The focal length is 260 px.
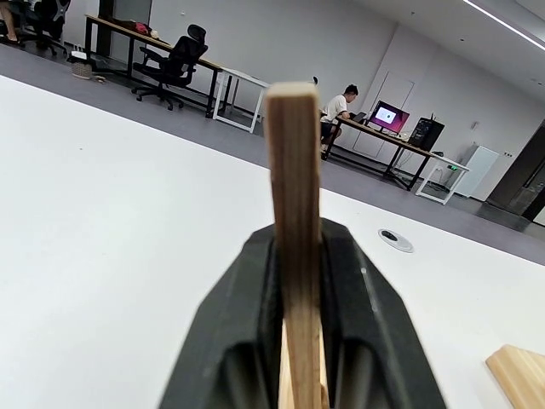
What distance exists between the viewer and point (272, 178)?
6.4 centimetres

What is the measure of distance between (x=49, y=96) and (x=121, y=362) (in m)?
0.51

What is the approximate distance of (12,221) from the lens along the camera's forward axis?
19.9cm

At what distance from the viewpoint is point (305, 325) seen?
0.272 ft

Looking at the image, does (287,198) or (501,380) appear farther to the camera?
(501,380)

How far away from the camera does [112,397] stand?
5.11 inches

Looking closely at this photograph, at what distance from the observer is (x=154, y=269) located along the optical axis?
208 millimetres

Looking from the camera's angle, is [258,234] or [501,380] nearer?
[258,234]

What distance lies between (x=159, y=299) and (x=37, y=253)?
9.3cm

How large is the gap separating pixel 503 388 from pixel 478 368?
2.4 cm

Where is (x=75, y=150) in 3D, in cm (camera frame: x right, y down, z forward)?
(-26.4, -8.5, 32.5)

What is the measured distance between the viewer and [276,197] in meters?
0.07

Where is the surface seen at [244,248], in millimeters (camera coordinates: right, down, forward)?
(-11, 9, 73)

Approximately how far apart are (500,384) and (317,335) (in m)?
0.27

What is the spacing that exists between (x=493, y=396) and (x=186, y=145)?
0.53m

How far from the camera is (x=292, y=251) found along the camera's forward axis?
0.231 feet

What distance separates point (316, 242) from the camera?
0.229 ft

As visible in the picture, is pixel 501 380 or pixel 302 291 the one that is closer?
pixel 302 291

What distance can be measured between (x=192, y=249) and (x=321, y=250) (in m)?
0.20

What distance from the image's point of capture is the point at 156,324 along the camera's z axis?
0.17m

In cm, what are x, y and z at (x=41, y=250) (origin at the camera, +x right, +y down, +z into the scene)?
(-17.8, 2.4, 18.7)
